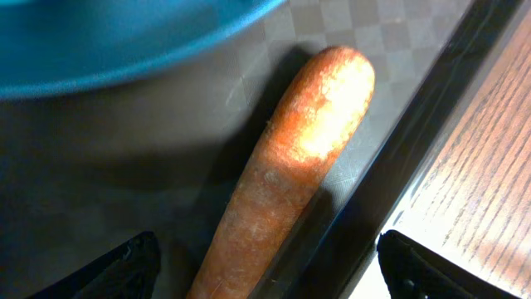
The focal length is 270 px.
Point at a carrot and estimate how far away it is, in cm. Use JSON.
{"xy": [321, 108], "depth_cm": 8.6}
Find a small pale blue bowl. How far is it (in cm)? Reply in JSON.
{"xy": [81, 45], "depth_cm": 9.8}
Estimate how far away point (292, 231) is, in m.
0.113
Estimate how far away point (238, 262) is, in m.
0.092
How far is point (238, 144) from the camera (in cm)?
10.9
